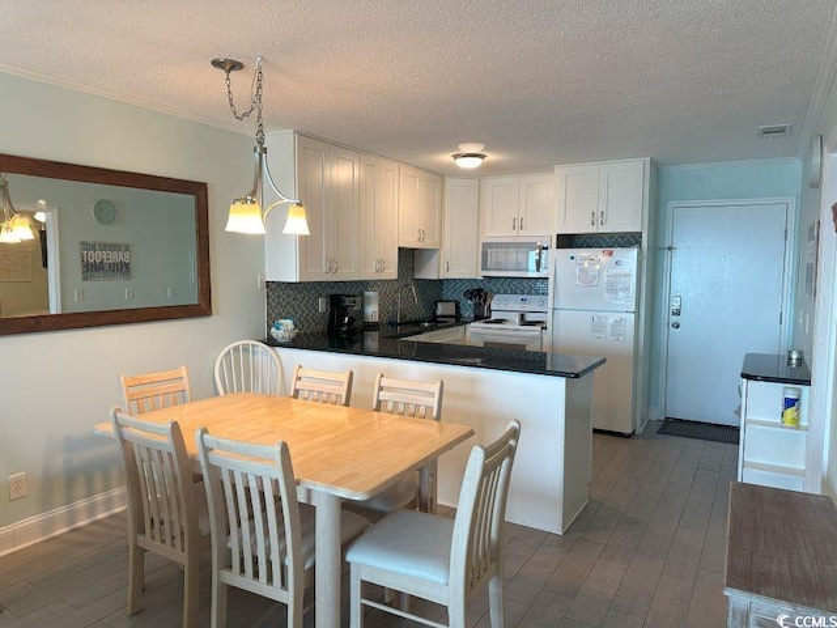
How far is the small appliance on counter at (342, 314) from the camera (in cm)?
459.8
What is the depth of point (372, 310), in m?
5.008
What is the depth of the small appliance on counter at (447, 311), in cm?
597.3
